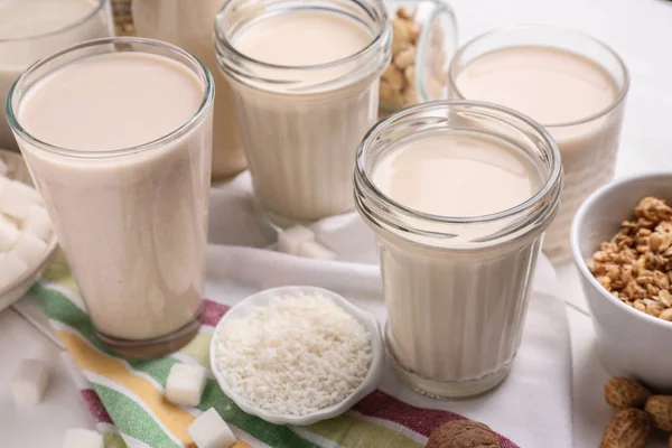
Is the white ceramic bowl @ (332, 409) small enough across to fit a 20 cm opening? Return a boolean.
True

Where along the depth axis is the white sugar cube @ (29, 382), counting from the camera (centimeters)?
About 59.0 cm.

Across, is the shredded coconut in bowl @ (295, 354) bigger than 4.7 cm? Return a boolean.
True

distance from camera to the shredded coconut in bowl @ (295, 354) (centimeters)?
About 58.5 cm.

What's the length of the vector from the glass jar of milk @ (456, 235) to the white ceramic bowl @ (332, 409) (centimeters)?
About 9.6 cm.

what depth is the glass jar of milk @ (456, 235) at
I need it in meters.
About 0.520 m.

